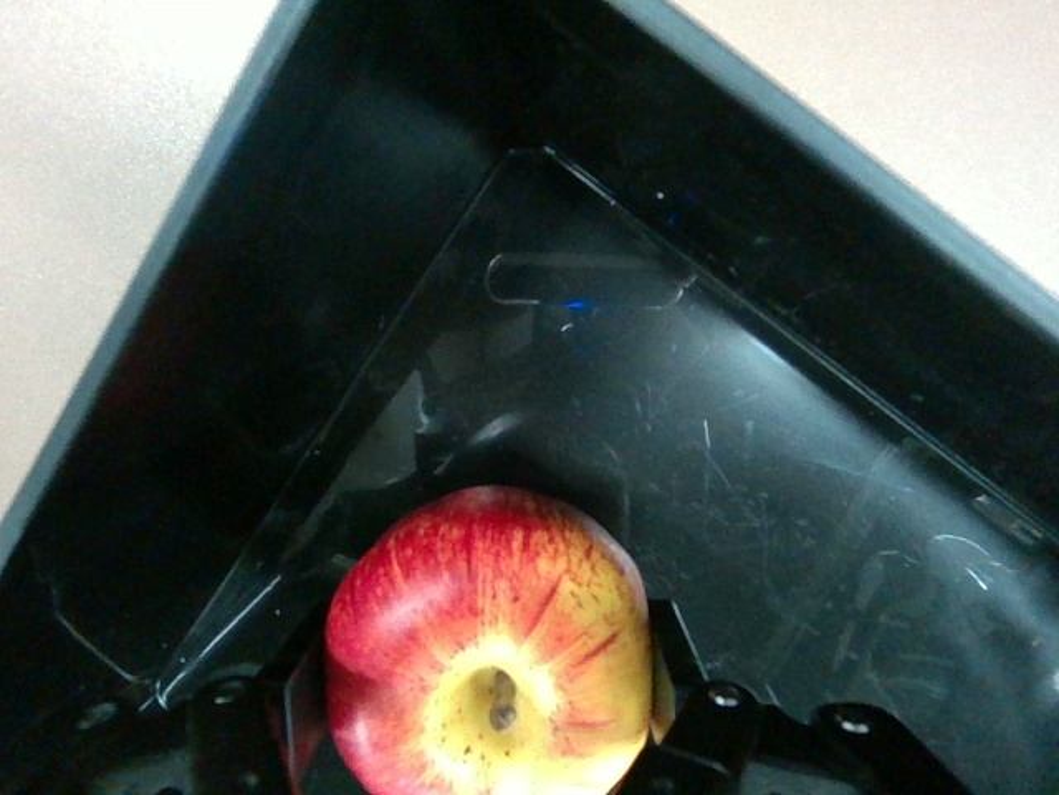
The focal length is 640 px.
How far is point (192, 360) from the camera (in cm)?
10.4
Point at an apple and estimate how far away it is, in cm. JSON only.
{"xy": [487, 636], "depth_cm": 12.3}
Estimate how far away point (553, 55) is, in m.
0.101
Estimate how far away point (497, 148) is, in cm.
16.6
